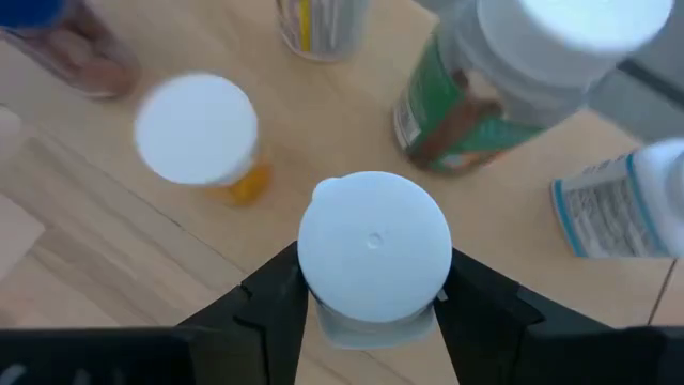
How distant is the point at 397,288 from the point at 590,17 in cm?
9.2

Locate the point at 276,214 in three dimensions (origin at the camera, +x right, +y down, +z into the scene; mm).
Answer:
(-35, 11, 195)

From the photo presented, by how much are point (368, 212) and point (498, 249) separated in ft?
0.458

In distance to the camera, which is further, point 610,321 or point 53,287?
point 53,287

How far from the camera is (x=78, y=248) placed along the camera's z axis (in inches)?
8.92

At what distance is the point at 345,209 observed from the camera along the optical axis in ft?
0.301

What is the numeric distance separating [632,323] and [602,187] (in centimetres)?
9.0

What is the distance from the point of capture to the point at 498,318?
0.066 meters

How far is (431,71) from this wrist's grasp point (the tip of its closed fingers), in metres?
0.079

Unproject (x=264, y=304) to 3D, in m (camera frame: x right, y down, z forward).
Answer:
(-0.014, 0.021, 0.066)

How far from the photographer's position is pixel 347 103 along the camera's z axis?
21.0 cm

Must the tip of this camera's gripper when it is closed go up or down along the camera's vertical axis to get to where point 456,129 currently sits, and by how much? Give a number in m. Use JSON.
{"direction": "up", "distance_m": 0.046}

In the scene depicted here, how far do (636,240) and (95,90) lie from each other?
282mm

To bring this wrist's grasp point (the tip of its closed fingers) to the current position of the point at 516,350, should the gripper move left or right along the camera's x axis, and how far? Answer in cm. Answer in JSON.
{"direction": "right", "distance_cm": 2.1}

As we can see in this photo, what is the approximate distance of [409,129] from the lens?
0.587 ft

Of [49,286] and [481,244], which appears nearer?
[481,244]

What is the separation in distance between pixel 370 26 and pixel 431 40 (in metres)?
0.095

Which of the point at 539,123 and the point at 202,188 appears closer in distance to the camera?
the point at 539,123

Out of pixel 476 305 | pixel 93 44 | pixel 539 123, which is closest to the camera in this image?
pixel 476 305

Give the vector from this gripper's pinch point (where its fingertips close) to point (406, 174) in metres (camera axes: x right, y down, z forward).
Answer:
(0.029, -0.030, 0.095)

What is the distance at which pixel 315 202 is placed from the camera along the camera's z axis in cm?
9.3

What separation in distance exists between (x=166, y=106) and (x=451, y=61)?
0.357 ft

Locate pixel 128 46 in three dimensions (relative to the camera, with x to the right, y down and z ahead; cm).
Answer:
(-12.8, -9.0, 20.9)

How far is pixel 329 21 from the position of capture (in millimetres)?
181

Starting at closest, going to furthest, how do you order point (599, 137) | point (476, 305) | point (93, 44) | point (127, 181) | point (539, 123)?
point (476, 305)
point (539, 123)
point (93, 44)
point (127, 181)
point (599, 137)

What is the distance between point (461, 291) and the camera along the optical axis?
8.2 cm

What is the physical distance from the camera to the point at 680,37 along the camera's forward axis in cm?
118.5
